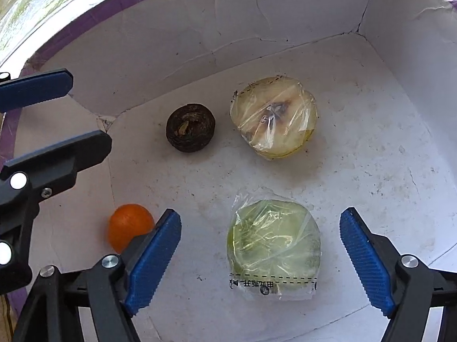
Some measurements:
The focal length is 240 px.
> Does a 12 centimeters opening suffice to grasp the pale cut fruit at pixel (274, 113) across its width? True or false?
true
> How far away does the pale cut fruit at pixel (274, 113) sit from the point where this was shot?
about 16.7 centimeters
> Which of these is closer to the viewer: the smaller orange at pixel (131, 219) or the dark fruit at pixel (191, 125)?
the smaller orange
